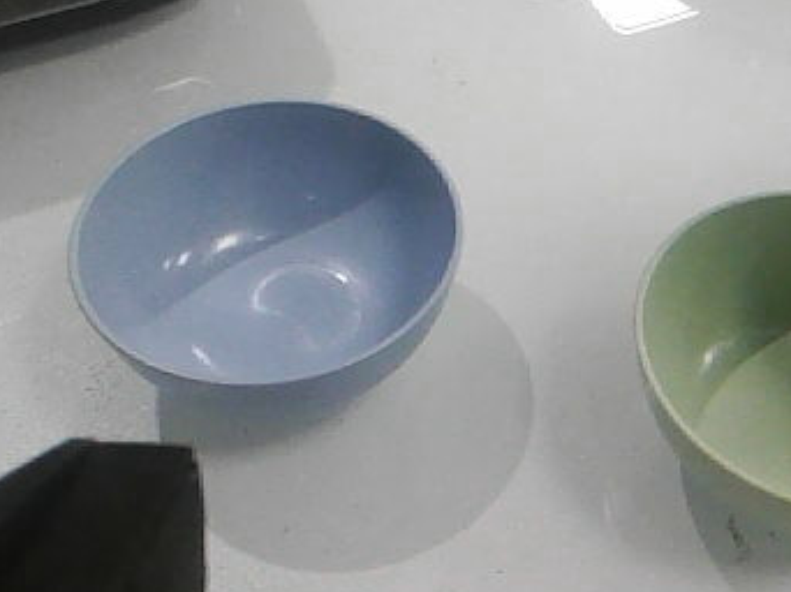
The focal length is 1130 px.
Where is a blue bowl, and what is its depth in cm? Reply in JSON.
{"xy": [274, 243], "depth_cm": 45.8}
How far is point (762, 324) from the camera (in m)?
0.435
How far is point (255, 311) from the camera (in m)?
0.450
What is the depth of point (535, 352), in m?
0.441
